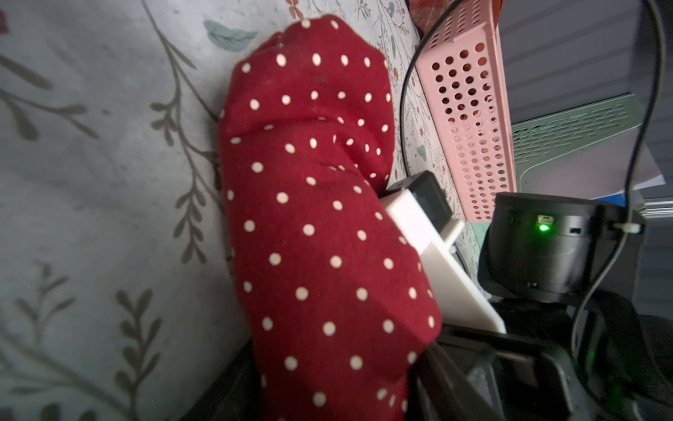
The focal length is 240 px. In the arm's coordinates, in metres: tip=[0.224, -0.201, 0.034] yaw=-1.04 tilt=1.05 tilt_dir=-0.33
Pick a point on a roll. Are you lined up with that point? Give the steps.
Roll: at (310, 182)
Where the gripper would land, going straight down: (291, 329)
Error right in the picture ≈ -0.024 m, ignoring height (the point only appears right of the landing spot because of the viewpoint)
Error up in the picture ≈ 0.056 m
Picture right, in the arm's axes = (cos(yaw), sin(yaw)) = (cos(-1.04), sin(-1.04)) = (0.506, -0.862)
Picture up, in the arm's axes = (-sin(yaw), cos(yaw)) = (0.862, 0.506)
Move = error right × picture right + error up × picture up = -0.024 × (0.506, -0.862) + 0.056 × (0.862, 0.506) = (0.036, 0.049) m
Target = tip + move = (0.224, -0.201) + (0.036, 0.049) = (0.260, -0.152) m
Distance to move = √(0.036² + 0.049²) = 0.061 m
Lined up (within 0.02 m)? 0.061 ≥ 0.02, so no
